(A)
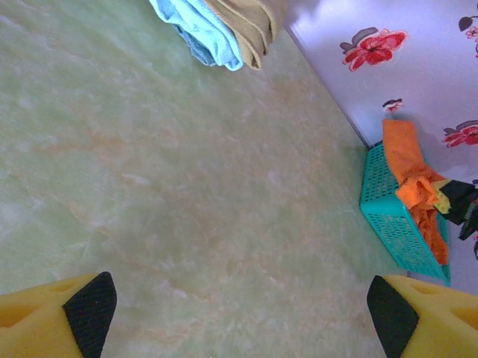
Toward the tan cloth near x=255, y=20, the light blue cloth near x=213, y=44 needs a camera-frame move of 47 mm right, 16 mm up and 22 mm back.
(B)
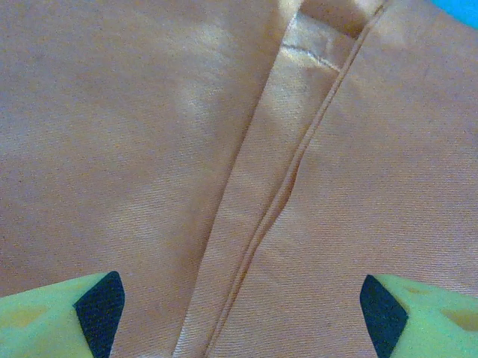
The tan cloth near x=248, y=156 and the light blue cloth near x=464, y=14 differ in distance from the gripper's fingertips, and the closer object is the tan cloth.
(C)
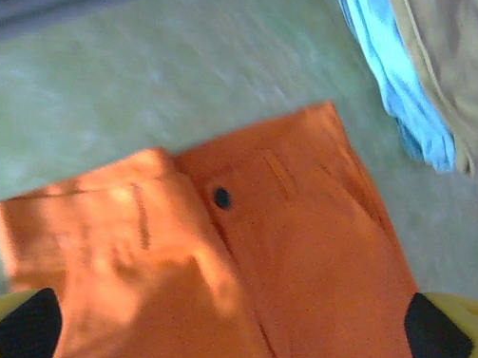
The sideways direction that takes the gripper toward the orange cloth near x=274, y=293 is right.
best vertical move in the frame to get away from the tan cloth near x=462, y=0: down
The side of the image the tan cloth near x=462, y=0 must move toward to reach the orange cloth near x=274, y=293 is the left.
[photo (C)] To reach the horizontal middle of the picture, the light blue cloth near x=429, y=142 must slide left.
